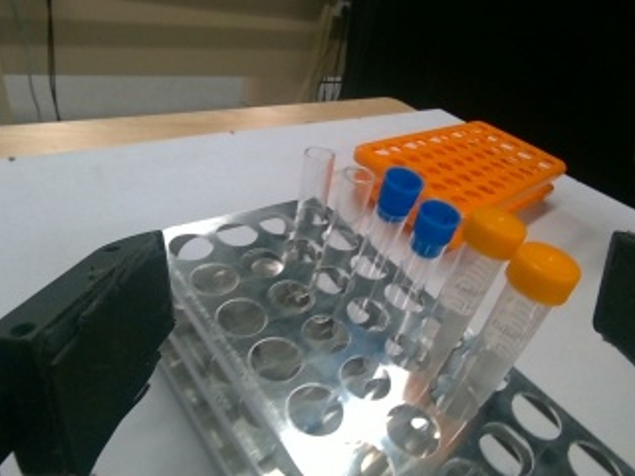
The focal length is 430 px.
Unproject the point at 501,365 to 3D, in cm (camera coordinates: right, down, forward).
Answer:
(6.7, 4.7, 15.4)

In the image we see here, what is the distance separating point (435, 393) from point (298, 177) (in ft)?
0.97

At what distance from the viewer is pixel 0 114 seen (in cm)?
136.1

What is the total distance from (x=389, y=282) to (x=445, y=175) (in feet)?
0.68

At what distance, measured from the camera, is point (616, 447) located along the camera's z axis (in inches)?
9.47

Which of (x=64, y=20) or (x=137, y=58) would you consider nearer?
(x=64, y=20)

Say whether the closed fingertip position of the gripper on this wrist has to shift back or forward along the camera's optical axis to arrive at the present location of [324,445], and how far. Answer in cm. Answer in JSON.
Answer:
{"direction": "forward", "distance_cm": 2.1}

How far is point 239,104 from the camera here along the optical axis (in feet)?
7.61

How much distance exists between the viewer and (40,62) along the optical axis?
1.32m

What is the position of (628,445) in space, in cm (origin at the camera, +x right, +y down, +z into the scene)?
(18.3, 12.2, 24.3)

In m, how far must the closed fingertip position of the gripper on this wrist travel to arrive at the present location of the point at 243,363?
0.07

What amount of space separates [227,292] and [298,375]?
4.7 cm

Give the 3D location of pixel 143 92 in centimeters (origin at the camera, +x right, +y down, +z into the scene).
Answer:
(-85.0, -71.7, 214.9)

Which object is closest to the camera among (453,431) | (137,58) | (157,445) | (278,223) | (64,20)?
(453,431)

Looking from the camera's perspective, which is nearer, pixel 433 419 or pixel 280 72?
pixel 433 419

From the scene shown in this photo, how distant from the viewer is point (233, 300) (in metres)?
0.17

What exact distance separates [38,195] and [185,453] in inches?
8.92

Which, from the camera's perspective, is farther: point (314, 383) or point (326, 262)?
point (326, 262)

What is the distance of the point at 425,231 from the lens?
0.520 ft

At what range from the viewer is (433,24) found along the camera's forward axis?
134.7 cm

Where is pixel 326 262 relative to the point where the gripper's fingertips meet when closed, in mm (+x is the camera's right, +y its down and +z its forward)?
(-10, 10, 94)

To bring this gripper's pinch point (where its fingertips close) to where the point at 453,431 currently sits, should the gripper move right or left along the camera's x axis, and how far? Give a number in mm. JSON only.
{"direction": "right", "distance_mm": 32}

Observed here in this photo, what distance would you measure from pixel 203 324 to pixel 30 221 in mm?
203

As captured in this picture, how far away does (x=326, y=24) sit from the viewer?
1.81m

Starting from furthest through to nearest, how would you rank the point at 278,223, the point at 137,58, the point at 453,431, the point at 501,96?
1. the point at 137,58
2. the point at 501,96
3. the point at 278,223
4. the point at 453,431

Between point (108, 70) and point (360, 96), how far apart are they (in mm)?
860

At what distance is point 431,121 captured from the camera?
647 mm
